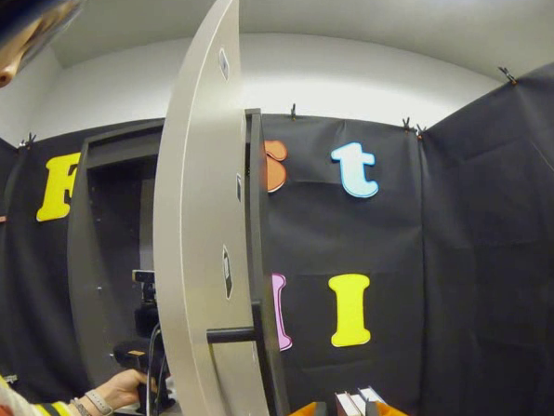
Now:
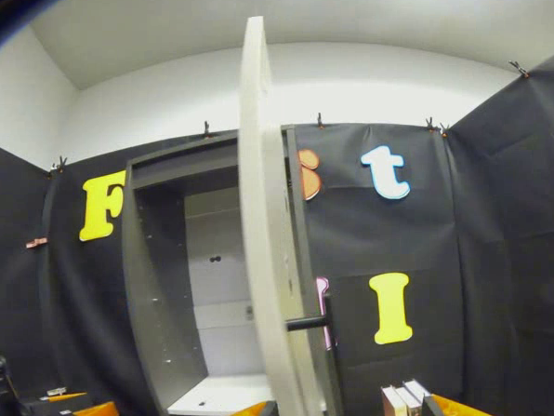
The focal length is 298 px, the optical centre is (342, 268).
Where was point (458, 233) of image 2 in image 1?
[424, 237]
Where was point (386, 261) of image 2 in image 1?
[347, 262]
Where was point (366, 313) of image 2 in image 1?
[324, 314]
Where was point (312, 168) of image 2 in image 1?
[279, 160]
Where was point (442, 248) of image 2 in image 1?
[406, 252]
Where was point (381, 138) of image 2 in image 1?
[354, 134]
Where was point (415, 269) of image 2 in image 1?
[377, 271]
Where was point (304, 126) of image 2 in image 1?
[275, 116]
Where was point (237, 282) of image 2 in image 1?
hidden
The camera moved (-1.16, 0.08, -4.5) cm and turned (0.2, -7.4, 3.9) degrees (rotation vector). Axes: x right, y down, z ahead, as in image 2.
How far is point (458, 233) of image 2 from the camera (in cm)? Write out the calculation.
Match in image 1: (424, 237)
Lens distortion: too large to triangulate
Depth ≈ 115.2 cm
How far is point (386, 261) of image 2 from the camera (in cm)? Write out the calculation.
Match in image 1: (347, 262)
Lens distortion: small
Without the rotation = (347, 262) rotated by (-0.2, 7.4, -3.9) degrees = (385, 261)
Disparity in x = 385 - 386 = -1 px, too small to triangulate
Depth ≈ 109.2 cm
